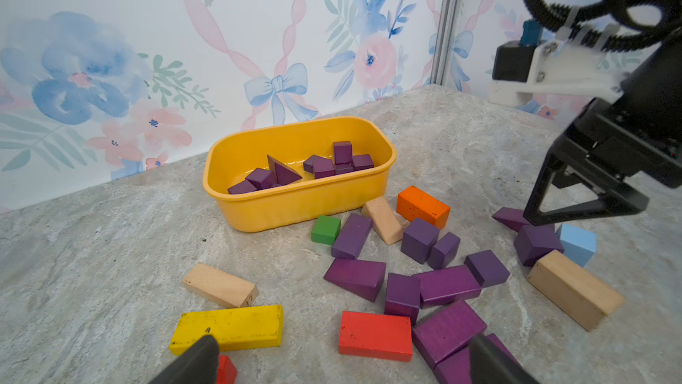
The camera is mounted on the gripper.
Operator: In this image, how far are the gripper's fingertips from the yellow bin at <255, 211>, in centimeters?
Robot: 23.0 cm
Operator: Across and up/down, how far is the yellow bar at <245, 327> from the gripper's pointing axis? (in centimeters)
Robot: 8.6 cm left, then 10.9 cm down
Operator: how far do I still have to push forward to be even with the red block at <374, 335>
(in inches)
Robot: 3.3 in
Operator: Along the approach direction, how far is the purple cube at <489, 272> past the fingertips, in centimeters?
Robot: 13.9 cm
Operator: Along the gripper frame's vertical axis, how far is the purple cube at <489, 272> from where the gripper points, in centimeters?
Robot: 9.5 cm down
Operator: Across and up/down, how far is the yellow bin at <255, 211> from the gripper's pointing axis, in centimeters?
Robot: 10.2 cm left, then 6.1 cm down
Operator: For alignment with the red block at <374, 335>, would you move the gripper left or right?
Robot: Right
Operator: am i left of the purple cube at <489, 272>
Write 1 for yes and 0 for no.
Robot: 1
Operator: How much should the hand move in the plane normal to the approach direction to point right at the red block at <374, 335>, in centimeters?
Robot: 2.5 cm right, then 10.8 cm down
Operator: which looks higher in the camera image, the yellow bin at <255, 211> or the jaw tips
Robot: The yellow bin at <255, 211>
